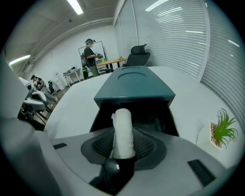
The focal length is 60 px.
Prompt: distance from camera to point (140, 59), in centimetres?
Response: About 75.4 centimetres

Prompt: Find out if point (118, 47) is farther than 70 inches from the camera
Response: Yes

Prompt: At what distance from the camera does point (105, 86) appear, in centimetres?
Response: About 13.2 centimetres

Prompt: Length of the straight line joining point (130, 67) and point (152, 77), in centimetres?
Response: About 15.8 centimetres

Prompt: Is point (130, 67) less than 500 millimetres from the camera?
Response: Yes

